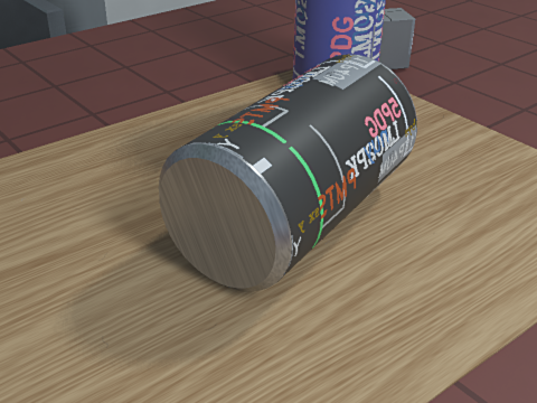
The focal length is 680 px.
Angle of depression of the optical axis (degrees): 33
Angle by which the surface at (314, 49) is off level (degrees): 90
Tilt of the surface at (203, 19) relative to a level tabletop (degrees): 0
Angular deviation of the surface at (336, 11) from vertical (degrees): 0
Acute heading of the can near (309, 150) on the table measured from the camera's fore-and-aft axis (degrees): 34
